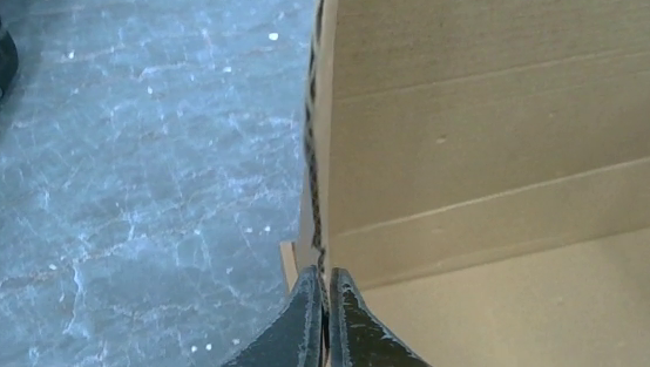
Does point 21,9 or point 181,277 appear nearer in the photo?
point 181,277

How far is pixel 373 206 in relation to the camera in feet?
0.748

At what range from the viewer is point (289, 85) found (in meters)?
0.385

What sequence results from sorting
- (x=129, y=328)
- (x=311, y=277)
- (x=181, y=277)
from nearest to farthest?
(x=311, y=277)
(x=129, y=328)
(x=181, y=277)

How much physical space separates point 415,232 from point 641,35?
12.5 centimetres

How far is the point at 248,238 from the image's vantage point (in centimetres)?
29.4

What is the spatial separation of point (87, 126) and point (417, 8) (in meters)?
0.272

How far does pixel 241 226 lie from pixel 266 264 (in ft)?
0.101

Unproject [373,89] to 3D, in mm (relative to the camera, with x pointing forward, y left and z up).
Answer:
(178, -17, 32)

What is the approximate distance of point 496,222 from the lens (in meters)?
0.266

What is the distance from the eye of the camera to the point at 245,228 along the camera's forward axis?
0.299 m

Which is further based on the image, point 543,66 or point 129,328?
point 129,328

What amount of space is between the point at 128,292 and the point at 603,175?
0.259 metres

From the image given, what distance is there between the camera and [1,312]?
0.261 metres

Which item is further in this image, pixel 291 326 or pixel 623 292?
pixel 623 292

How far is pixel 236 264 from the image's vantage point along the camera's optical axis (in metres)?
0.283

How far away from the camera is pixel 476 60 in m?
0.181

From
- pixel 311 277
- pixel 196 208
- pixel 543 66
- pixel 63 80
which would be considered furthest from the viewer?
pixel 63 80

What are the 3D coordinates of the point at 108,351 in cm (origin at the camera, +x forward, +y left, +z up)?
(24.8, 10.8, -8.4)

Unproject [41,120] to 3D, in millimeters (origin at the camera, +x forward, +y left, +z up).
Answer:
(355, 195, 43)

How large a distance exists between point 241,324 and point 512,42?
0.598 feet

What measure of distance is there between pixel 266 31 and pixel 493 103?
0.900 ft

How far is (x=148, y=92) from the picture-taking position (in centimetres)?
37.6
